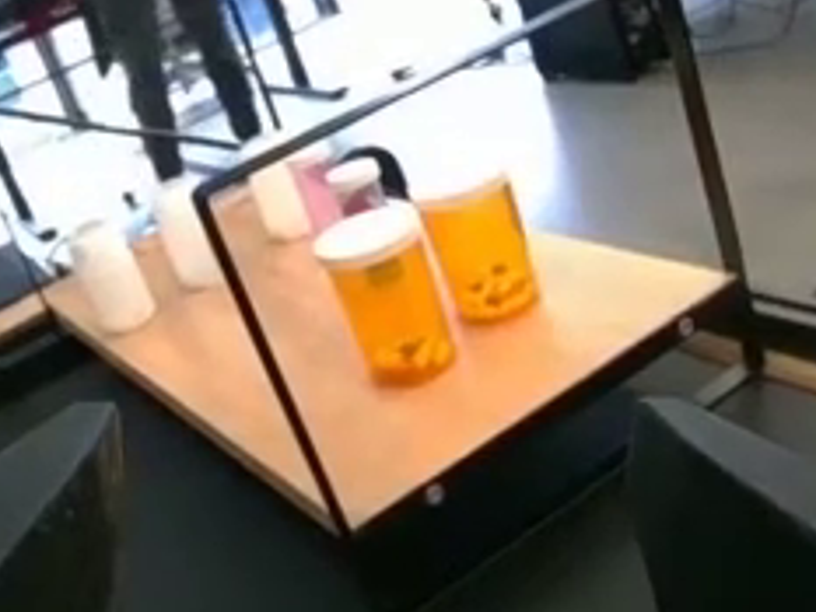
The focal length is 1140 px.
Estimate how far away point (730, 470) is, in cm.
8.6
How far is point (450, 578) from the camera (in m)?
0.43
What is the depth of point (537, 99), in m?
3.86
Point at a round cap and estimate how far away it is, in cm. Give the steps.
Location: (376, 236)
Opposite edges: (316, 255), (419, 221)
Apparent size = sqrt((419 - 316)^2 + (255 - 221)^2) = 108 px
True size ≈ 4.6 cm
Depth = focal length * true size / apparent size = 1140 * 4.6 / 108 = 48.6 cm
